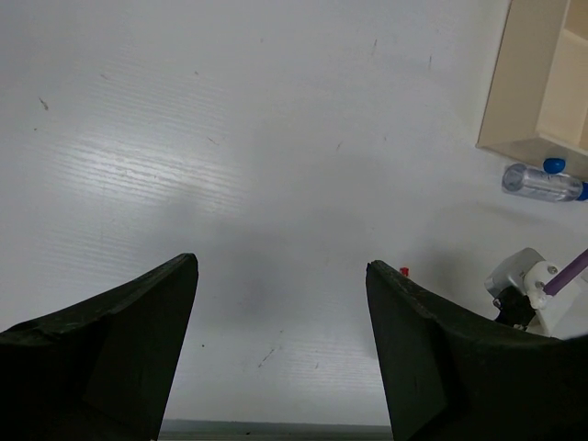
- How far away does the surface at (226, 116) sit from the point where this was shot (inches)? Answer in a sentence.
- From the lens, the surface at (226, 116) is about 12.2 in away.
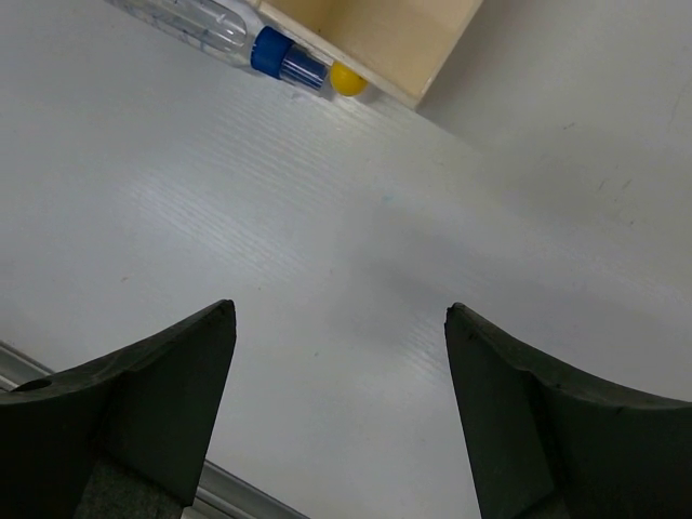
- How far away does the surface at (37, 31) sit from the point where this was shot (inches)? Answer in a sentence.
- From the lens, the surface at (37, 31) is about 10.1 in away.
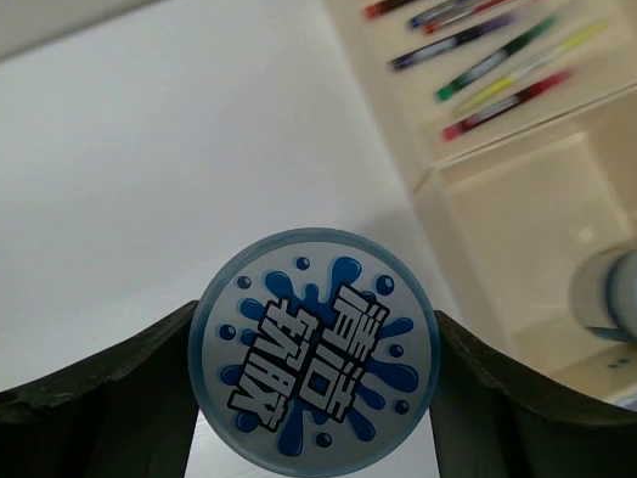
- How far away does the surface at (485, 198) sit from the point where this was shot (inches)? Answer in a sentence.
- From the lens, the surface at (485, 198) is about 13.9 in away.
